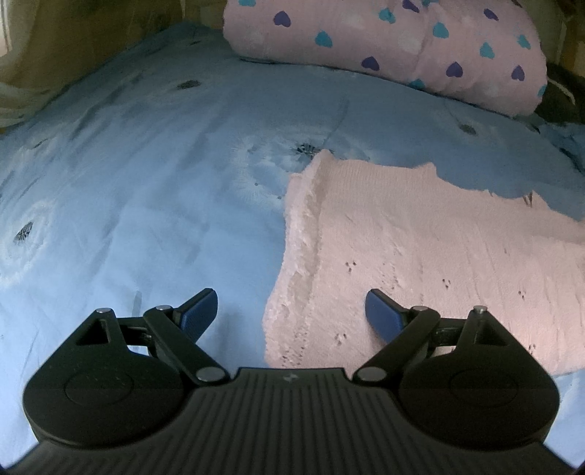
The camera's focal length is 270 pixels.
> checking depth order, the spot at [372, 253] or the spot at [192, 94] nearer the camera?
The spot at [372, 253] sits closer.
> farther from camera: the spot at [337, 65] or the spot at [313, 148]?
I think the spot at [337, 65].
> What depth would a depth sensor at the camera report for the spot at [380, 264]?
Looks like 7.1 inches.
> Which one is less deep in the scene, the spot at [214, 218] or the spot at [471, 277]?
Should be the spot at [471, 277].
